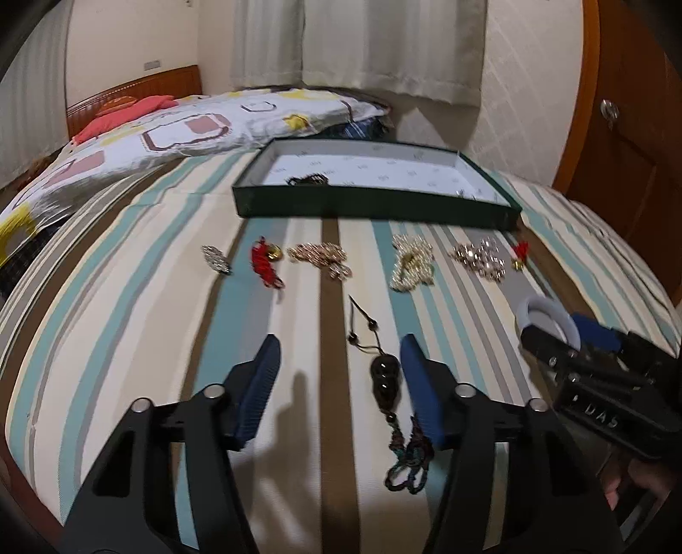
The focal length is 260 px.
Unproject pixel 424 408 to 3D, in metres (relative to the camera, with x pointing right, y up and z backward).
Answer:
(0.027, -0.044, -0.076)

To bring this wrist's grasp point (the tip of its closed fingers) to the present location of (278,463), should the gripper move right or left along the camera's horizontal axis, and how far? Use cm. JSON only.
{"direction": "left", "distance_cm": 3.0}

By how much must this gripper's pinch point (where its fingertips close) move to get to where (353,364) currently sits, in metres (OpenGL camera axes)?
(0.007, -0.017, -0.015)

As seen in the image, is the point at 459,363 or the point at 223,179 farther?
the point at 223,179

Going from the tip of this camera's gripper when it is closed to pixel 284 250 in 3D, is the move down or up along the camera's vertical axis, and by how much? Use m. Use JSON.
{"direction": "up", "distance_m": 0.055}

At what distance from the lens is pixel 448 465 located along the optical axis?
100mm

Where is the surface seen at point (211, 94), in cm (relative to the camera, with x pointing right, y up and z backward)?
(-123.5, 170.3, -182.4)

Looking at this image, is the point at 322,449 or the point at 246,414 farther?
the point at 322,449

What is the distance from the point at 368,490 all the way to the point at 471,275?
0.184 metres

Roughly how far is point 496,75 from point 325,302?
982 millimetres

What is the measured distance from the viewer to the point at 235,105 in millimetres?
731

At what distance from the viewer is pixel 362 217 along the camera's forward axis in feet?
0.874

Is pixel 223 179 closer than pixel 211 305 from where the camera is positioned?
No

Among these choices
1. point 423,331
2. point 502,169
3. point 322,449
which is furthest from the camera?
point 502,169

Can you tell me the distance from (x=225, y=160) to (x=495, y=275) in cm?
43.9

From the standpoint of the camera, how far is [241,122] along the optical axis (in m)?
0.644

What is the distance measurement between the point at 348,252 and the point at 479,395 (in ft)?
0.554

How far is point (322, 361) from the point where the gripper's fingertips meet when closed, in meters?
0.024

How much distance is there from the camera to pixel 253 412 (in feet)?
0.226

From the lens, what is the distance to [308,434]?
0.113 metres

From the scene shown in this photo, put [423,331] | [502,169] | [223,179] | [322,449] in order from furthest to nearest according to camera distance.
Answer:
[502,169], [223,179], [423,331], [322,449]

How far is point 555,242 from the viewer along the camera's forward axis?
0.272m

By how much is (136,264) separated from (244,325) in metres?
0.143

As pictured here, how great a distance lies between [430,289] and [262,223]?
17.0 cm

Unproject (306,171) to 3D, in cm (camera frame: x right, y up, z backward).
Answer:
(-5.0, 14.6, -35.2)

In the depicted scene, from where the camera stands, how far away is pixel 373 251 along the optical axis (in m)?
0.225

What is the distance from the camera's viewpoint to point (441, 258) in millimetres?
226
